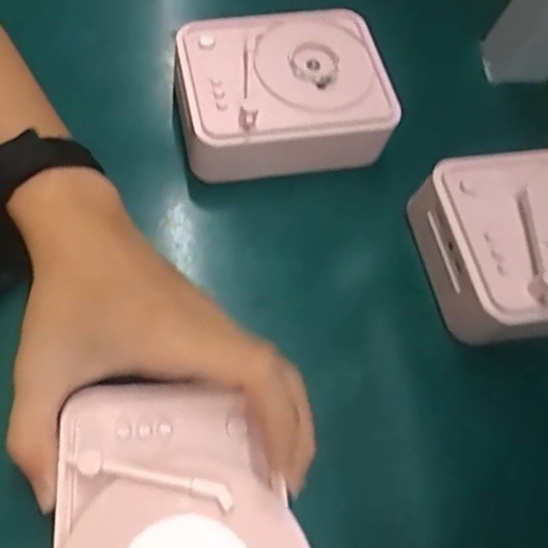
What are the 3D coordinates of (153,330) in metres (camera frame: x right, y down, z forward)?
(-0.053, 0.024, 0.257)

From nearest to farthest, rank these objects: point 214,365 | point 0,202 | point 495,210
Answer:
point 214,365 → point 0,202 → point 495,210

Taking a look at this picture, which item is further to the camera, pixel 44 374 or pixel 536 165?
pixel 536 165

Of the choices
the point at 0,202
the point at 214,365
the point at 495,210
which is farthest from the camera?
the point at 495,210

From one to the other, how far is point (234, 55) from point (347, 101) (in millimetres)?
74

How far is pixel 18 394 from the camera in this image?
0.839ft

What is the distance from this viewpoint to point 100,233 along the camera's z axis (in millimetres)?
284

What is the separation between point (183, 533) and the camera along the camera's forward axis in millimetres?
253

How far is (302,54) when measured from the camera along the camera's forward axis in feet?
1.209

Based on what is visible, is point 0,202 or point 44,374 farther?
point 0,202

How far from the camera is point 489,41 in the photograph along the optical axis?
45.1 cm

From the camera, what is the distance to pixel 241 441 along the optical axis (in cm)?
27.3

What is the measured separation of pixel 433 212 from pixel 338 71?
0.336 ft

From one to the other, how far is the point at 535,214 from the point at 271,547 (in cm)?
22.3

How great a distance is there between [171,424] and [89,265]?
0.081m

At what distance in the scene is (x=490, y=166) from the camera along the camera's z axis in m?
0.359

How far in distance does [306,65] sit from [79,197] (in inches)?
6.58

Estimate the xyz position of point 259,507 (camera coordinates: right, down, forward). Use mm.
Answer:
(-8, 95, 262)

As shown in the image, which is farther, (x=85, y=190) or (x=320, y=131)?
(x=320, y=131)

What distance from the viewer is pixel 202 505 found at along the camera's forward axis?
0.256 meters

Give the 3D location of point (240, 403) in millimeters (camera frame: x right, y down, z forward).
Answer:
(-16, 57, 278)

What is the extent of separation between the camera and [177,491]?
0.256 meters

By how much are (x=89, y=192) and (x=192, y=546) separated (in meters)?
0.168
